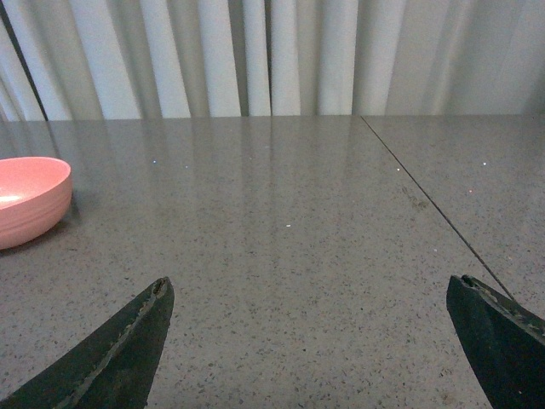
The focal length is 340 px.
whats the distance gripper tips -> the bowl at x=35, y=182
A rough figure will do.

16 inches

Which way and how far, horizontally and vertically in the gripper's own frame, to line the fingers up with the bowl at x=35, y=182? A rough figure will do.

left 11 inches, down 4 inches

